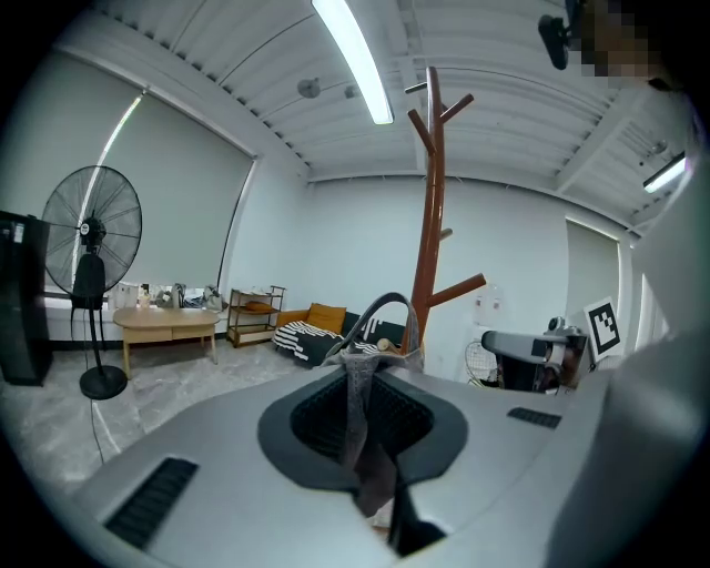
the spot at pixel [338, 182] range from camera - 249.5 cm
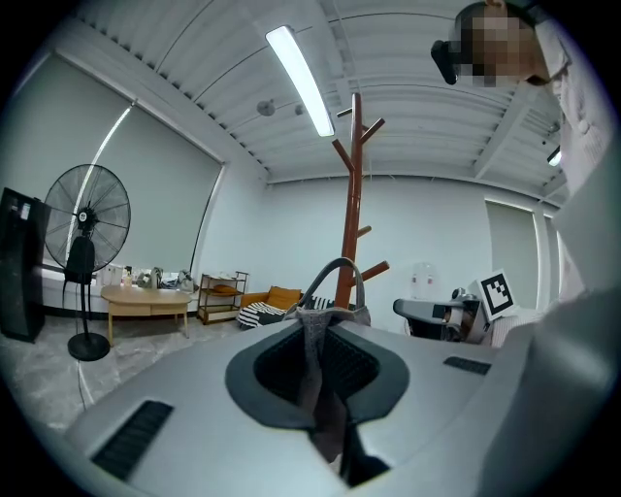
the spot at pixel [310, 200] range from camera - 251.6 cm
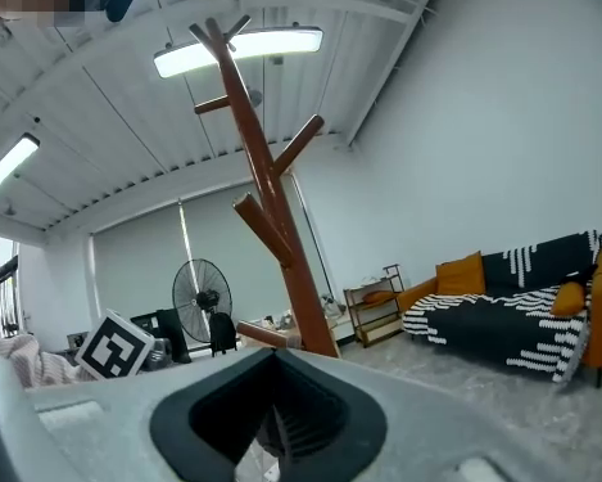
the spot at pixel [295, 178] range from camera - 270.7 cm
